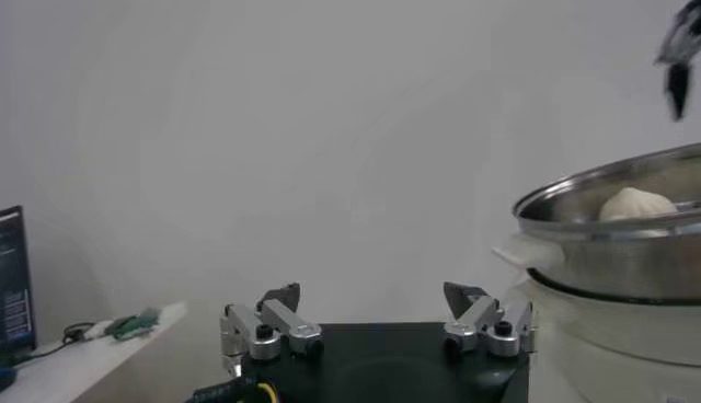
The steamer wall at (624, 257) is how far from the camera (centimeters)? Roughly 29.2 centimeters.
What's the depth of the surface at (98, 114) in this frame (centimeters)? Its depth is about 67.6 centimeters.
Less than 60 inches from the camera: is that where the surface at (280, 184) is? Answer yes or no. Yes
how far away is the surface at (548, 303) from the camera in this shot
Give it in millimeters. The depth is 369 millimeters.
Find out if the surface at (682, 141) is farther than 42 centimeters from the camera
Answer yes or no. Yes
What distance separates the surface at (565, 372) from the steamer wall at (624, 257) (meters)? Approximately 0.187 meters.
